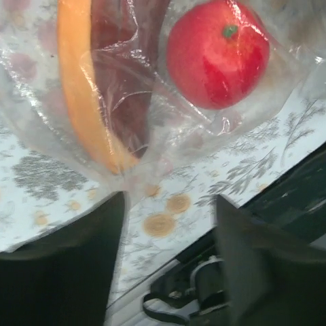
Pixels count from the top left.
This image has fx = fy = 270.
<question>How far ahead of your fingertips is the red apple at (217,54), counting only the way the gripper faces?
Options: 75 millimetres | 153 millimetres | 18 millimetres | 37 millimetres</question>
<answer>75 millimetres</answer>
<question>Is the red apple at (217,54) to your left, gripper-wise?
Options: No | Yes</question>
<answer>No</answer>
